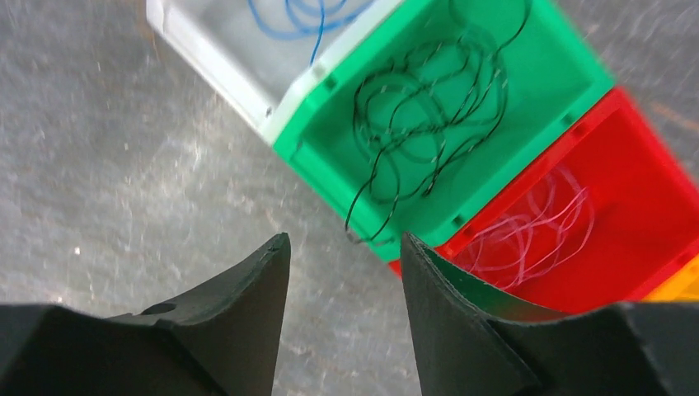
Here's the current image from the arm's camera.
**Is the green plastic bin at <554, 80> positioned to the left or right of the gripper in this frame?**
From the hand's current position, the green plastic bin at <554, 80> is to the right.

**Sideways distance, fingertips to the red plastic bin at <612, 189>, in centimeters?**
To be in line with the red plastic bin at <612, 189>, the fingertips should slide 19.7 cm right.

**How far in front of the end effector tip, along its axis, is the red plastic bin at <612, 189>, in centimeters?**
Projected onto the approach axis, the distance from the fingertips to the red plastic bin at <612, 189> comes to 8.9 cm.

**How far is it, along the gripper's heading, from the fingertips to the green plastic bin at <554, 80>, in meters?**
Moving straight along its axis, the tool tip reaches the level of the green plastic bin at <554, 80> after 0.125 m.

